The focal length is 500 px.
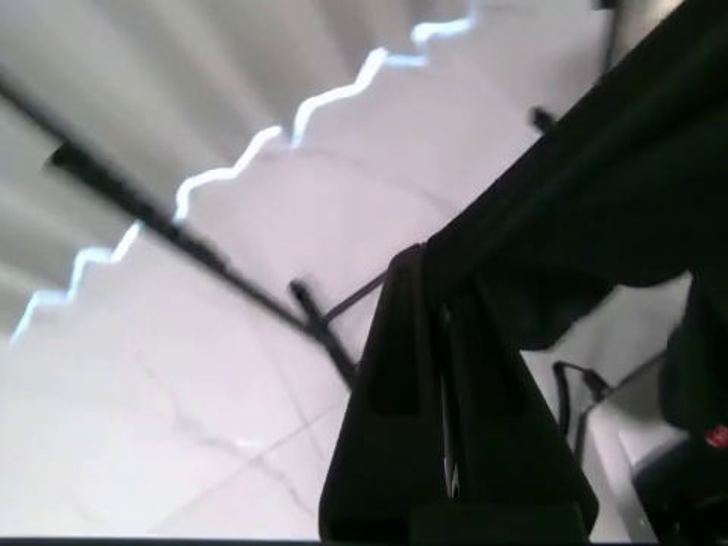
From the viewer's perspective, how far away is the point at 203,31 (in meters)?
1.04

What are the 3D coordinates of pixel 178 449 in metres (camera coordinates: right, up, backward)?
(-0.400, -0.381, -1.076)

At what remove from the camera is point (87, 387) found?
1.20 meters

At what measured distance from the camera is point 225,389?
1111mm

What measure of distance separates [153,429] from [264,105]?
2.670ft

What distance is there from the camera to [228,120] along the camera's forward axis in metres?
1.26

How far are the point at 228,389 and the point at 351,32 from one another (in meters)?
0.90

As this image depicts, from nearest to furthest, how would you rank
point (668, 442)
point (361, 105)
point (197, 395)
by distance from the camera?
point (668, 442) → point (197, 395) → point (361, 105)

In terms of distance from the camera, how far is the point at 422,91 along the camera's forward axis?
1.29m

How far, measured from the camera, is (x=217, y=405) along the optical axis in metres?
1.10

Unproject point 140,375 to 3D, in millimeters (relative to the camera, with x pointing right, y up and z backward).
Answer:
(-526, -242, -1181)

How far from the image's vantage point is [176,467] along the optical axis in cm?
105.8

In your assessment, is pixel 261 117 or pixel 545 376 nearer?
pixel 545 376

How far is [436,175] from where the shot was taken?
118.4 cm

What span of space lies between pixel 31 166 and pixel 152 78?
32.1cm

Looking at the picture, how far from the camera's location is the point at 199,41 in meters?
1.07

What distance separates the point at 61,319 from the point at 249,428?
25.27 inches

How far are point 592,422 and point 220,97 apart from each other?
1.06 m

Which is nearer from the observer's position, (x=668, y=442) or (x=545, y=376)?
(x=668, y=442)

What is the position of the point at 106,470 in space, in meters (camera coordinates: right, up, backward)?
(-0.562, -0.434, -1.096)

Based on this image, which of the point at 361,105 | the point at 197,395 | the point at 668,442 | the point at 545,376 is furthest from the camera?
the point at 361,105

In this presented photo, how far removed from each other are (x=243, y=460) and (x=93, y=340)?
0.53 metres

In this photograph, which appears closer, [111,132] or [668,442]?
[668,442]
